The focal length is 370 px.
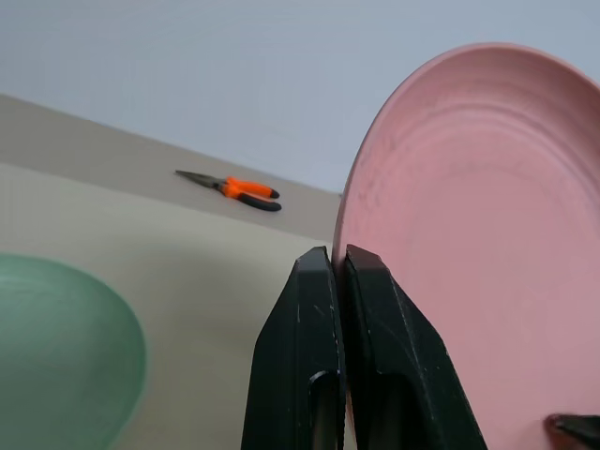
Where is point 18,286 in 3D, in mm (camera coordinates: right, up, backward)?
(-207, -43, -267)

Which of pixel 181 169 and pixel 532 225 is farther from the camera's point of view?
pixel 181 169

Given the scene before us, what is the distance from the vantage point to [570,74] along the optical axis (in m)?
0.157

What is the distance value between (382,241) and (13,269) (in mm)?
282

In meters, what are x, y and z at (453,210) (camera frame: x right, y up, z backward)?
(0.060, 0.007, -0.145)

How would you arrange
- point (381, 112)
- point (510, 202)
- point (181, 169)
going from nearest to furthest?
1. point (381, 112)
2. point (510, 202)
3. point (181, 169)

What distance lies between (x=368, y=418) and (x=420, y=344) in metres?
0.016

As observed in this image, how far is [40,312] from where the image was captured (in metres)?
0.258

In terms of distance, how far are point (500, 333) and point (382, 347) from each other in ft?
0.324

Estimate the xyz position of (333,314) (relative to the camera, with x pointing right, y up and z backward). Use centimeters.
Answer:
(0.6, -1.6, -6.8)

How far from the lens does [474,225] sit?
0.484ft

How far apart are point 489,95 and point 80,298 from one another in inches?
11.68

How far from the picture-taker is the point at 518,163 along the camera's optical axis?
0.543ft

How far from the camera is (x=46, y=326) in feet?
0.824

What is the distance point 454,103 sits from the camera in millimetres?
147

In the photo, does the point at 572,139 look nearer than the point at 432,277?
No

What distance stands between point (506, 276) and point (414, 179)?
0.181 ft

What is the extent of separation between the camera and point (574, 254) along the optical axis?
16.8 centimetres

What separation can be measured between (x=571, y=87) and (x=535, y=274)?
0.084 m

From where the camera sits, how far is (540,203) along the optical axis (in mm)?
168

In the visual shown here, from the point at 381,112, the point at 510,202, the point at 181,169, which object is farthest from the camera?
the point at 181,169

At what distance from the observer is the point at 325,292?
7.2 cm
